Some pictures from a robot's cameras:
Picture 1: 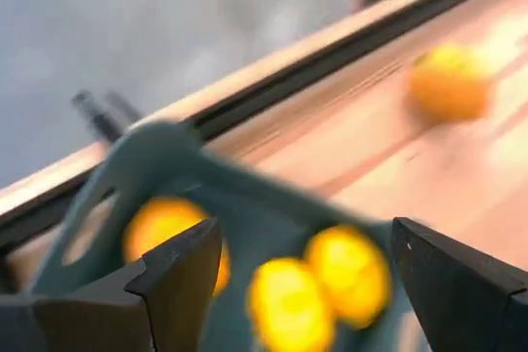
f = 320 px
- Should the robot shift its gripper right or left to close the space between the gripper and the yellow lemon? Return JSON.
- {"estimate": "right"}
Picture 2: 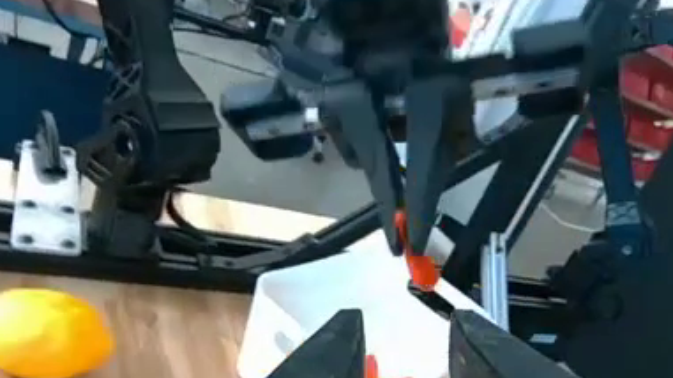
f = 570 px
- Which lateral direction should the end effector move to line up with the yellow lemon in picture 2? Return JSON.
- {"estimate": "left"}
